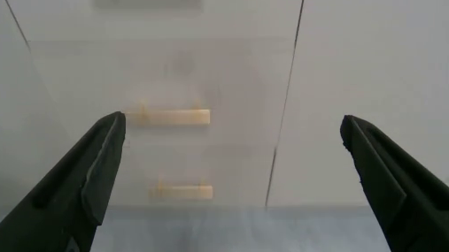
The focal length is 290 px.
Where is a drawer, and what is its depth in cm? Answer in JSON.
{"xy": [221, 76], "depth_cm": 46.0}
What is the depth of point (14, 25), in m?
0.40
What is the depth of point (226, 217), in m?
0.70
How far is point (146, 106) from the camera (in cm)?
49.9
